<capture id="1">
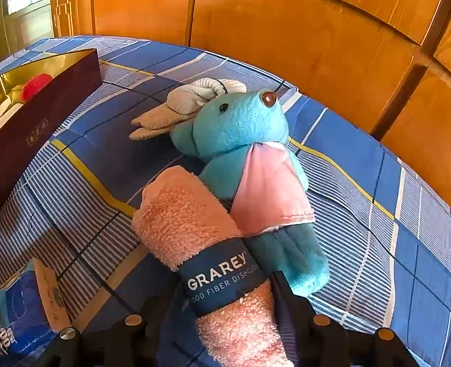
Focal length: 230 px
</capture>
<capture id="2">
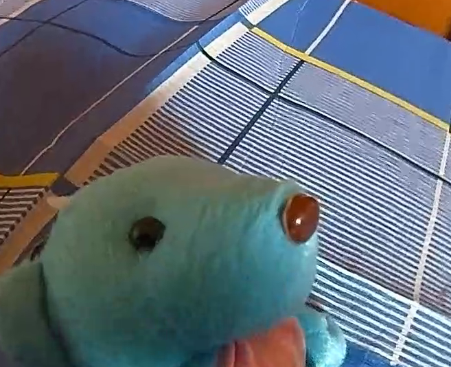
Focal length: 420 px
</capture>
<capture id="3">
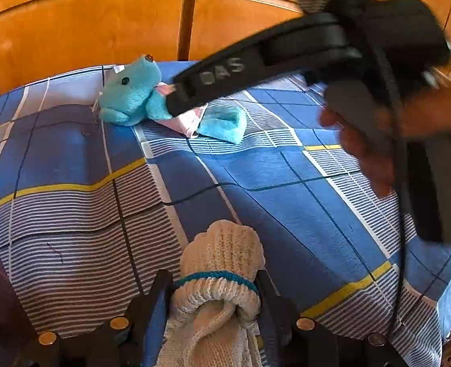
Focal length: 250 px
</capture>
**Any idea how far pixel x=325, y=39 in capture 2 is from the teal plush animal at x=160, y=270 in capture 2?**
22 centimeters

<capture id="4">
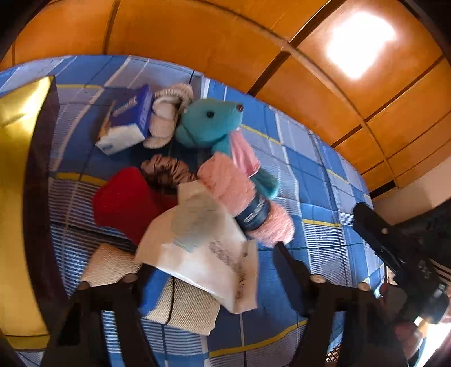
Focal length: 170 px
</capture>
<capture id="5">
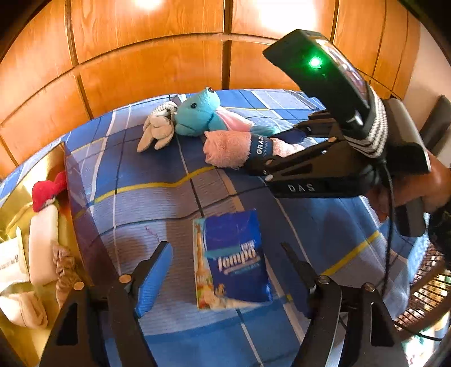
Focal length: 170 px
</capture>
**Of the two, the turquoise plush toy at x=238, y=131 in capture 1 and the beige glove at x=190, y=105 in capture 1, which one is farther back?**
The beige glove

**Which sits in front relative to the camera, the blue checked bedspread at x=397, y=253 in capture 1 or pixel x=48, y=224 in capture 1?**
Pixel x=48, y=224 in capture 1

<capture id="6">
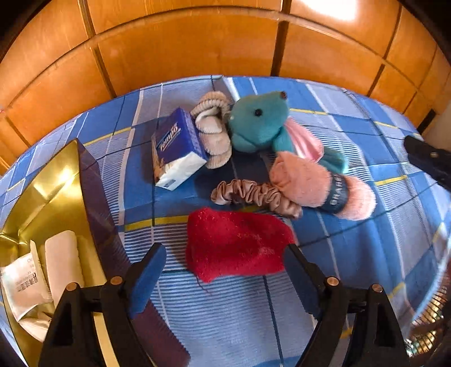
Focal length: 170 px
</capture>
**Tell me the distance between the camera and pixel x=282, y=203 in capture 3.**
20 centimeters

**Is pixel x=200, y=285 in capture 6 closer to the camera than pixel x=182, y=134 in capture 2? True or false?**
True

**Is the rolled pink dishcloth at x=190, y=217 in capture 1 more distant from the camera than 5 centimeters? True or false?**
True

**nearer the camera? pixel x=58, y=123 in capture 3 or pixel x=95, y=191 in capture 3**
Pixel x=95, y=191 in capture 3

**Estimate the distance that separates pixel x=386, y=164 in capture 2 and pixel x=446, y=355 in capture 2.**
9 centimeters

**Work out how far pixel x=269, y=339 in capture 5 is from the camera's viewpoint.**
10 centimeters

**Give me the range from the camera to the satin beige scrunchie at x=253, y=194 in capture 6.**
14 centimeters

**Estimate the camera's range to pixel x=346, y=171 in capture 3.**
27 centimeters

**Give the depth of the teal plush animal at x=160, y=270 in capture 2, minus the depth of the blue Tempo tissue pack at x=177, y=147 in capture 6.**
-6 centimeters

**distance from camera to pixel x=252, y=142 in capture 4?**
27 centimeters

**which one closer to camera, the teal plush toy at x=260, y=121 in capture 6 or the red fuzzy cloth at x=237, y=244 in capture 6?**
The red fuzzy cloth

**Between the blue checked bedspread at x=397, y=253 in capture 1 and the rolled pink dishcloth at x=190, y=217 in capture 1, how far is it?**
20 centimeters

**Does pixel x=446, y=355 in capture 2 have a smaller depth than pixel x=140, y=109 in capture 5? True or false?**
True

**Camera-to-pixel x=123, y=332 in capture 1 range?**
6 centimeters

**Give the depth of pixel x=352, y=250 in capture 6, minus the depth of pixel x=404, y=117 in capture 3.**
7 centimeters

